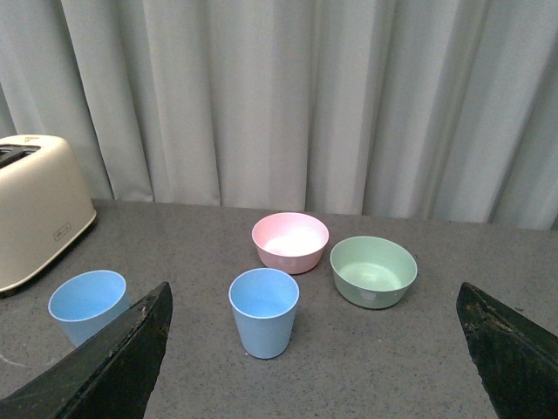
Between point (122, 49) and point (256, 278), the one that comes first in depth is point (256, 278).
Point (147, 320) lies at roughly 8 centimeters from the camera.
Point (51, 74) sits 58 centimeters from the camera.
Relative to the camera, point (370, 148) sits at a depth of 63 centimeters.
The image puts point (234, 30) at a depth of 54 centimeters.
